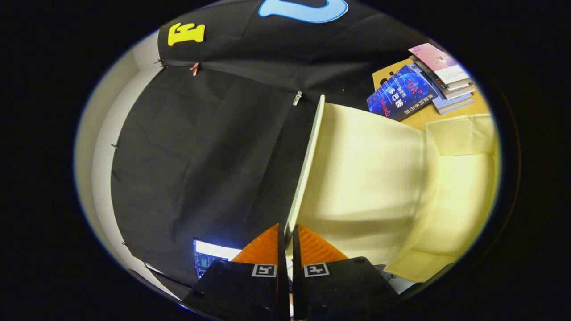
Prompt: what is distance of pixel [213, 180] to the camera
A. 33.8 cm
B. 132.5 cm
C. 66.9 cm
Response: C. 66.9 cm

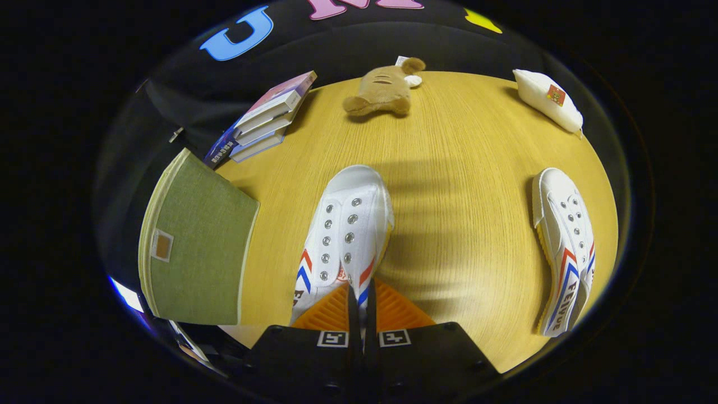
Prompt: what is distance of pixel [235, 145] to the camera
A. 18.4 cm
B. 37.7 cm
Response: B. 37.7 cm

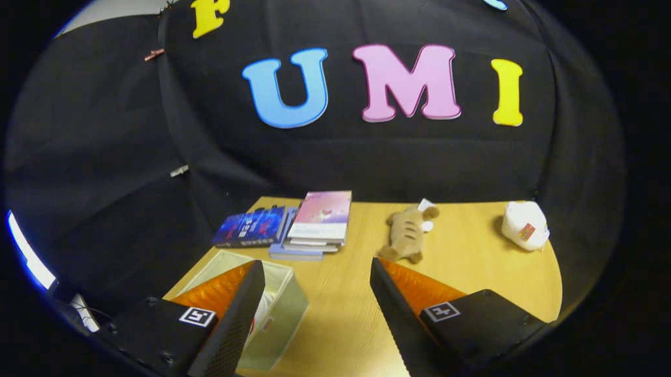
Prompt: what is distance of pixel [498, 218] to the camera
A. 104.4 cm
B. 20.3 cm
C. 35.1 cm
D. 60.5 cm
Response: D. 60.5 cm

